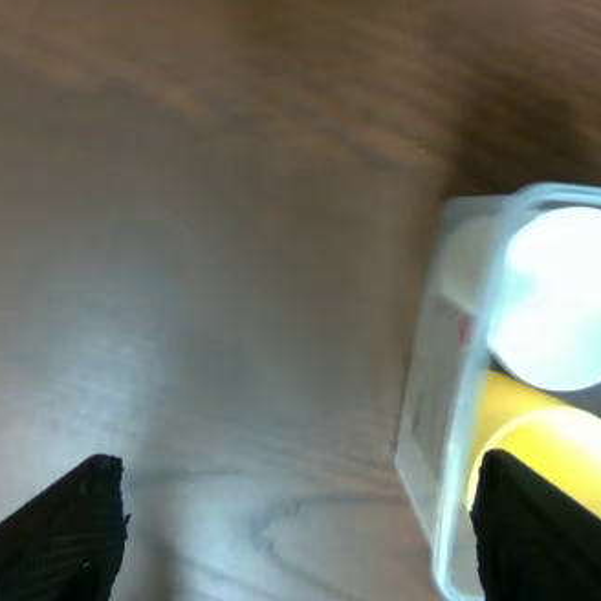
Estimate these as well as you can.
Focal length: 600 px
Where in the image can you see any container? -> x=429, y=400
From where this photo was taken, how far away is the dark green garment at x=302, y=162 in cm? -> can't see any dark green garment
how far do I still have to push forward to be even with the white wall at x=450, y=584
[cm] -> not found
